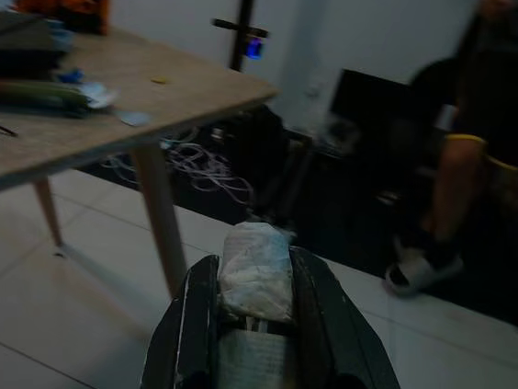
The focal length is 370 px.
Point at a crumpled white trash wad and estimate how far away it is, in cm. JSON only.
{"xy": [253, 269], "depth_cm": 9.3}
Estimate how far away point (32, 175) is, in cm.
29.9
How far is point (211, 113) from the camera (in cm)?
46.3
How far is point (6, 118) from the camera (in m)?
0.352
